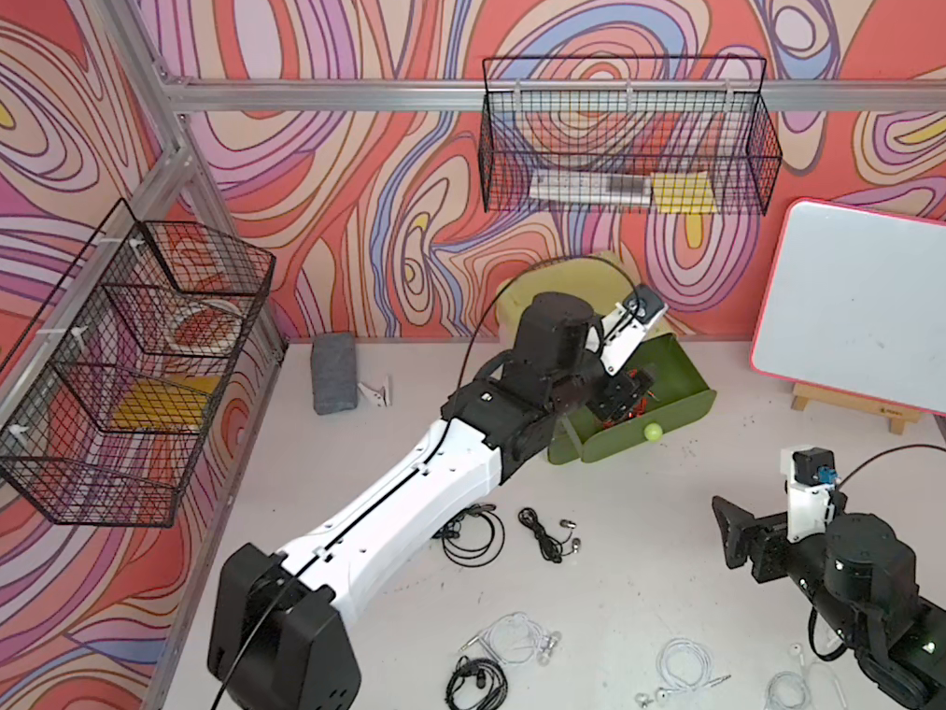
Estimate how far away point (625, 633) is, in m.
0.895
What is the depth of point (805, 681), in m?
0.852
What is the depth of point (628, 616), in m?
0.909
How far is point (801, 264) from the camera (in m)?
1.023
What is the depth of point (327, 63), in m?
0.897
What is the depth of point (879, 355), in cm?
104.8
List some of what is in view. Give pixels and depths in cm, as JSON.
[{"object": "black earphones front", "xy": [477, 687], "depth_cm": 84.4}, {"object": "pink framed whiteboard", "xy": [902, 317], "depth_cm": 101.0}, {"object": "wooden whiteboard easel", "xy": [896, 416], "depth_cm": 106.8}, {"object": "black earphones with silver buds", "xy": [553, 550], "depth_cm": 95.3}, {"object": "grey whiteboard eraser", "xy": [332, 356], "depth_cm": 116.6}]
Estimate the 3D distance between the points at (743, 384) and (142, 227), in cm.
88.9
